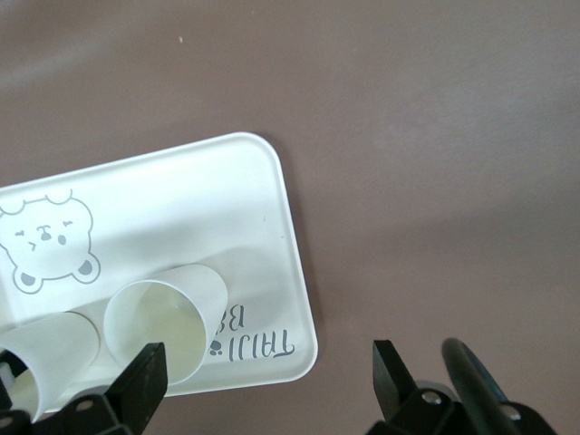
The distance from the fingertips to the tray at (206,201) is 17.6 centimetres.
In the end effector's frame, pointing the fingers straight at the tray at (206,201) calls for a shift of 6.3 centimetres to the left and 5.8 centimetres up.
